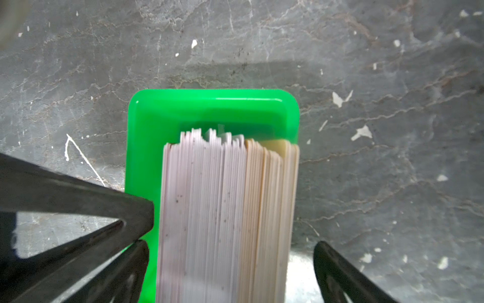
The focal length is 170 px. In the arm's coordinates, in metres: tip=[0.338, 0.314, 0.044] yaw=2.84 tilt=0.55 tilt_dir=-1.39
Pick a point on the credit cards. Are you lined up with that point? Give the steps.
Credit cards: at (222, 209)
Going straight down, the gripper lands at: (229, 249)
Error right in the image ~ 0.002 m
Error up in the image ~ 0.026 m
Image right, in the arm's axes = (cos(yaw), sin(yaw)) = (cos(2.84), sin(2.84)) = (-0.955, 0.297)
Image up, in the arm's axes = (-sin(yaw), cos(yaw)) = (-0.297, -0.955)
Move = error right * image right + error up * image up = 0.002 * (-0.955, 0.297) + 0.026 * (-0.297, -0.955) = (-0.010, -0.024) m
Goal = tip + move = (0.338, 0.314) + (-0.010, -0.024) = (0.328, 0.290) m
Length of the move = sqrt((-0.010)**2 + (-0.024)**2) = 0.026 m
Lined up (within 0.02 m)? 0.026 >= 0.02, so no
